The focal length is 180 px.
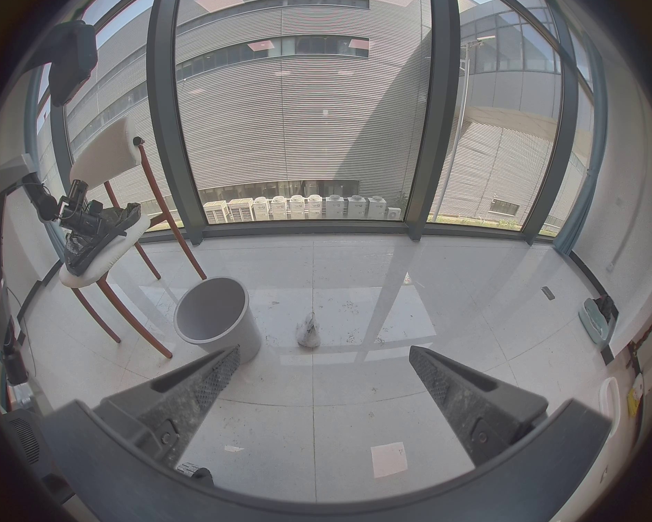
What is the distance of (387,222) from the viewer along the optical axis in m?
1.14

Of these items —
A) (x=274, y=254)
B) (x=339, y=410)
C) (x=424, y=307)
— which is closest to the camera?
(x=339, y=410)

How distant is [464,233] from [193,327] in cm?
168.2

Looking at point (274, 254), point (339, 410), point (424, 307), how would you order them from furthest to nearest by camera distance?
1. point (274, 254)
2. point (424, 307)
3. point (339, 410)

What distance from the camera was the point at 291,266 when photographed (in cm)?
88.6

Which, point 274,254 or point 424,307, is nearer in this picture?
point 424,307

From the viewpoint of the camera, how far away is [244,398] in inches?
17.45

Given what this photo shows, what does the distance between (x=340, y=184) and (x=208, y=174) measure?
80.4 centimetres

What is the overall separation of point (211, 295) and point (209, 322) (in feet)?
0.34

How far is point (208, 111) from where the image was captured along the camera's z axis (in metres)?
0.67

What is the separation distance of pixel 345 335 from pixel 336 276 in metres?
0.29

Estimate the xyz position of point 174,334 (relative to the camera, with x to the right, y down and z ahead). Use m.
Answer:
(-0.623, 0.303, 0.565)

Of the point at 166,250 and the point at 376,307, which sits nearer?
the point at 376,307

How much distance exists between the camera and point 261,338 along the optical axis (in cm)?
60.2

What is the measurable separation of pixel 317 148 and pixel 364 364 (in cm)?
102.9

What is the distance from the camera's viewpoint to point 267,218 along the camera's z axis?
1110mm

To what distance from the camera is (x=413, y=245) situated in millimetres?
1051

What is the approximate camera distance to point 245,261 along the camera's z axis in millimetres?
894

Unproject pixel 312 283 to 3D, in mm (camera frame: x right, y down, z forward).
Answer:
(-64, 103, 803)

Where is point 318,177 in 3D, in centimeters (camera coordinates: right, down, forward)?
(-4.2, -48.1, 97.6)

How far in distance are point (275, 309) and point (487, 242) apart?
63.41 inches

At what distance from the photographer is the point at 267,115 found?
0.74 m
